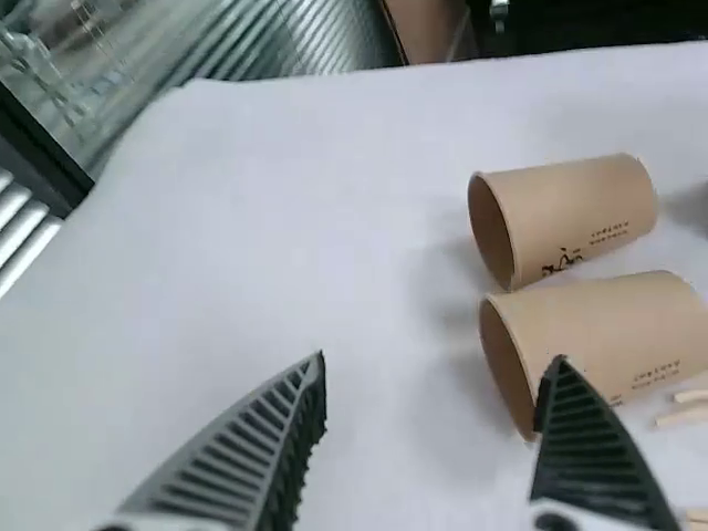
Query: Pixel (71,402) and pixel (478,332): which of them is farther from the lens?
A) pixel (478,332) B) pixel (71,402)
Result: B) pixel (71,402)
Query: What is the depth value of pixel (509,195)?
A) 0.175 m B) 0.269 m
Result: B) 0.269 m
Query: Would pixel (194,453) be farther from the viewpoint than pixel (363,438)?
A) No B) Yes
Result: A) No
